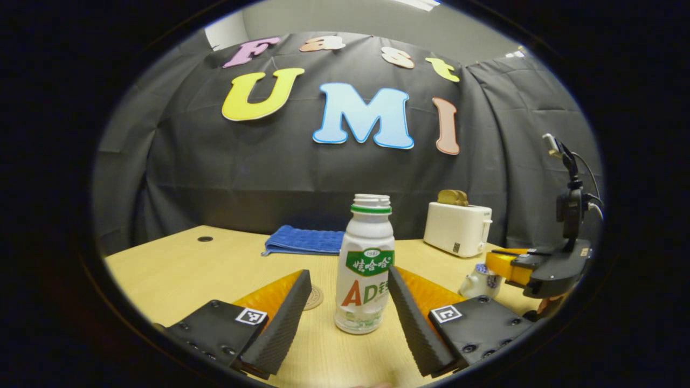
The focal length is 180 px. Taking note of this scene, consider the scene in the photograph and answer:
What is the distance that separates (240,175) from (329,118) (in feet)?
1.279

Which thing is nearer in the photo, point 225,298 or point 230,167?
point 225,298

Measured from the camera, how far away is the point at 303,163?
55.4cm

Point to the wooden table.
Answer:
(178,269)

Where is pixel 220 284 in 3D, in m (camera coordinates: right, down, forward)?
(-0.246, 0.198, 0.233)

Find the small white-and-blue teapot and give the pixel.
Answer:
(480, 280)

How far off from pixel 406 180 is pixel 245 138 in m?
0.619

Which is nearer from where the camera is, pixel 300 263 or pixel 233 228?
pixel 300 263

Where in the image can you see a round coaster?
(313, 297)

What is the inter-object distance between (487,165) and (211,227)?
1.381 m

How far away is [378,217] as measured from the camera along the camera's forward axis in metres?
0.148

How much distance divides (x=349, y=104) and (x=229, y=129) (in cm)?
46.6

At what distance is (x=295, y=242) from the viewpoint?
462 mm

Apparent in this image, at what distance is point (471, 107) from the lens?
647mm

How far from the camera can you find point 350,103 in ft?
1.813

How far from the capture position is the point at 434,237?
511 millimetres

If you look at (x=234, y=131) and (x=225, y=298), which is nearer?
(x=225, y=298)

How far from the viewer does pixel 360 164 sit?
1.883 feet

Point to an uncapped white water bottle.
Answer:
(365, 269)

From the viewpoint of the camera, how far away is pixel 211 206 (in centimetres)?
53.6

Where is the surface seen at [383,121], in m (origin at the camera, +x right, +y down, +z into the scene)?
(0.143, -0.315, 0.572)
